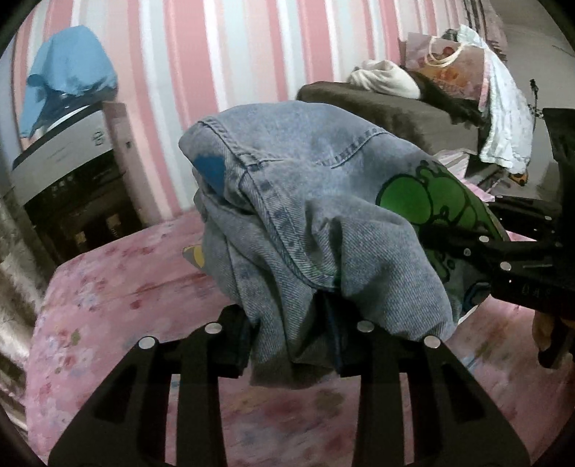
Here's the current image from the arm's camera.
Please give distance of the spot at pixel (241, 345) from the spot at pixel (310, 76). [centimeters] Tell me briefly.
Just about 101.4 centimetres.
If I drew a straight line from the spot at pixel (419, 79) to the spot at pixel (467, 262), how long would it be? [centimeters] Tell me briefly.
I get 93.6 centimetres.
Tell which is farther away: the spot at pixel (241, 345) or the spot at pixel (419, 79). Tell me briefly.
The spot at pixel (419, 79) is further.
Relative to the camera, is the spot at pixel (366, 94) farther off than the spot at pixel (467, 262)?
yep
